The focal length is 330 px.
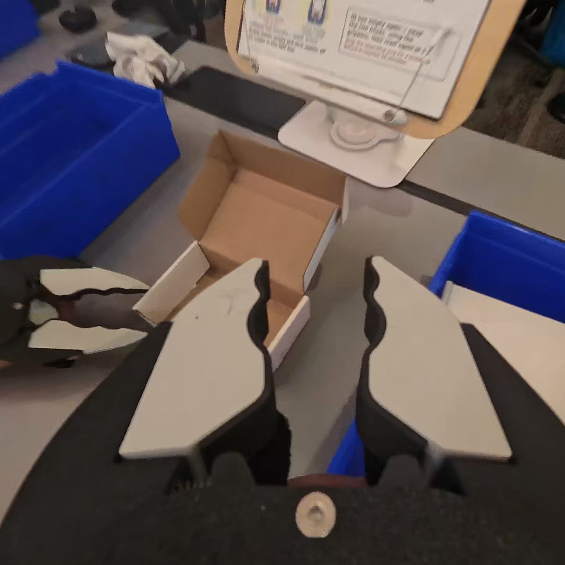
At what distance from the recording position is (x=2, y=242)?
39.4 cm

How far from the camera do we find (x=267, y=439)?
7.7 centimetres

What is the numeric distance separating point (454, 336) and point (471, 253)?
0.31 m

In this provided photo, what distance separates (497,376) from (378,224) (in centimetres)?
39.7

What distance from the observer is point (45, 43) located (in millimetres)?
842

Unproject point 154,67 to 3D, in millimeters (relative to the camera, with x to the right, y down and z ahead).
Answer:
(-228, -397, 654)

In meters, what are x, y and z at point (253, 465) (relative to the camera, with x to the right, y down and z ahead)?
(-0.024, 0.174, 0.315)

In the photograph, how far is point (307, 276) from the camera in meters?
0.34

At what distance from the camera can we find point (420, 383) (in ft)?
0.23

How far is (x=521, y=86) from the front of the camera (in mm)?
1544

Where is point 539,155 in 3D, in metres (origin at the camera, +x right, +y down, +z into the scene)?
(0.400, -0.195, 0.467)

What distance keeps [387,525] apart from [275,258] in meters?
0.32

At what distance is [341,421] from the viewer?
328mm

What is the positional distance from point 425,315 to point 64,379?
0.43 meters

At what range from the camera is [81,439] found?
0.223ft

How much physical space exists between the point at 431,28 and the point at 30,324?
0.48m

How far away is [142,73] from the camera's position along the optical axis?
0.64m

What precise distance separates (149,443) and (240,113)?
25.12 inches
